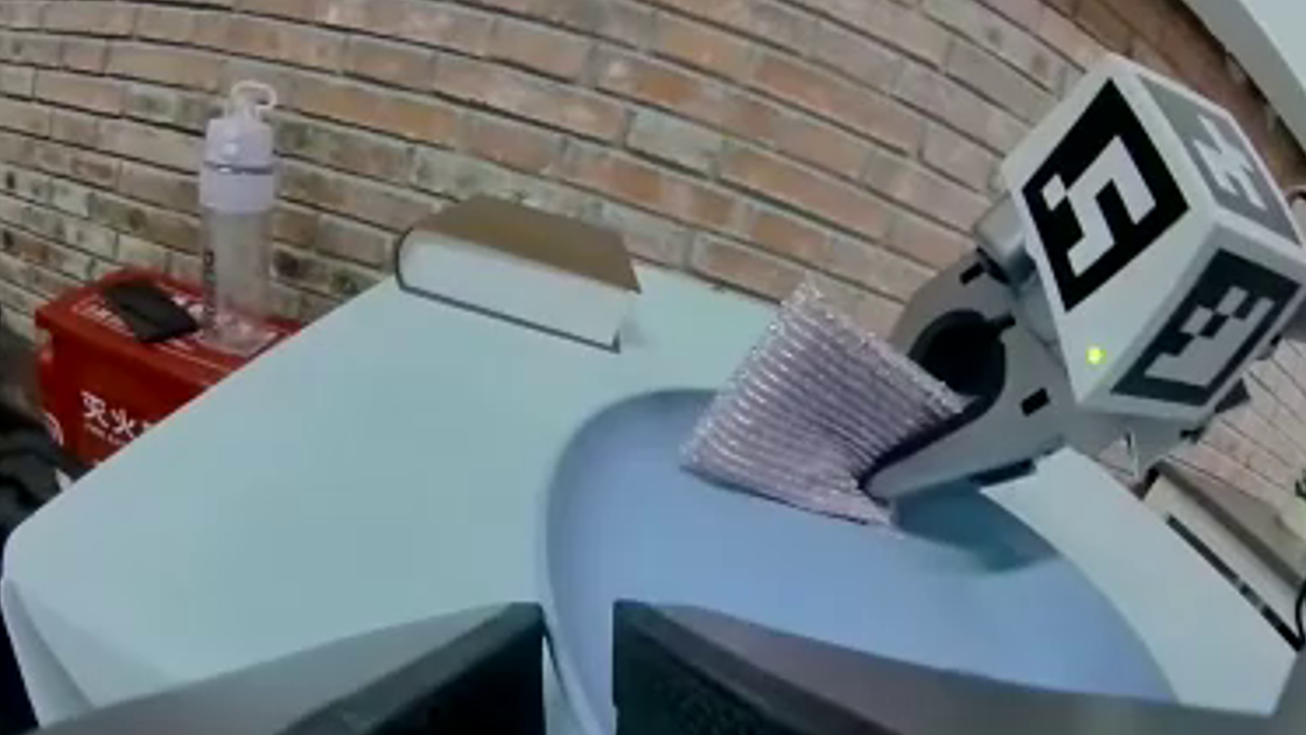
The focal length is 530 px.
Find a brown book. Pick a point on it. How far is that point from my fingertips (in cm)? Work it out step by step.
Where the fingertips would meet: pixel (621, 592), depth ≈ 11.0 cm
Brown book: pixel (554, 274), depth ≈ 34.3 cm
Ahead = object depth - fingertip depth = 34.3 - 11.0 = 23.3 cm
Right of the fingertips ≈ -2.8 cm
Down from the fingertips ≈ -10.2 cm
Distance = √(ahead² + right² + down²) = √(23.3² + (-2.8)² + (-10.2)²) = 25.6 cm
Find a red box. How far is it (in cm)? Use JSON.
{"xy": [103, 386], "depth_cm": 54.4}
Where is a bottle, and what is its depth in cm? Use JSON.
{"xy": [236, 155], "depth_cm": 49.0}
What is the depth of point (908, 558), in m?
0.22
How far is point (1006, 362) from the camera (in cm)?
17.7
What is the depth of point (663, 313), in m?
0.49
